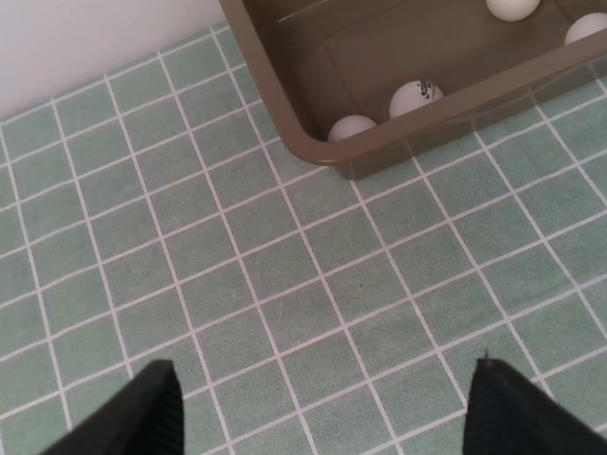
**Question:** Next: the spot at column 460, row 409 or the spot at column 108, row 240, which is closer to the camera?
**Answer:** The spot at column 460, row 409

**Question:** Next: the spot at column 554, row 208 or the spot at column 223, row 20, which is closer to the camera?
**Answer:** The spot at column 554, row 208

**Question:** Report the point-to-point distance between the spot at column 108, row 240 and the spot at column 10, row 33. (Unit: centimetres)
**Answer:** About 17.0 centimetres

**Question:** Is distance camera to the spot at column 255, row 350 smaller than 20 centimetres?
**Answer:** No

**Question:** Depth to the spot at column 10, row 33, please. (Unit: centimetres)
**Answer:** About 48.9 centimetres

